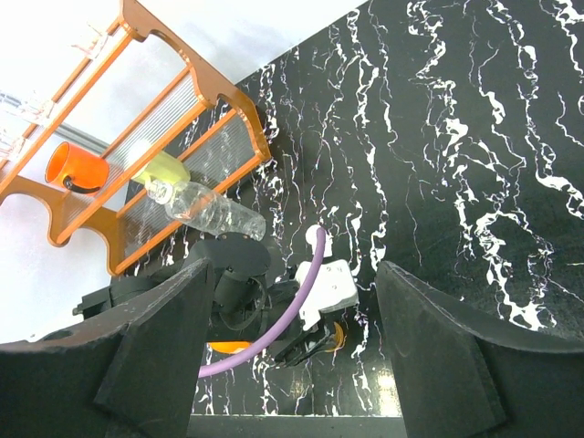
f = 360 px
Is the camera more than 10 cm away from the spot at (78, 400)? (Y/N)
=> N
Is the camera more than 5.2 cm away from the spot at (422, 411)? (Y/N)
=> Y
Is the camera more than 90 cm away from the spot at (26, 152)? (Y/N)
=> N
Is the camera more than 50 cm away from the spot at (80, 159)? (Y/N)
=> Y
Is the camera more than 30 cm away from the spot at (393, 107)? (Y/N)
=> Y
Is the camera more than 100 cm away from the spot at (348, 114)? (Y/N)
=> N
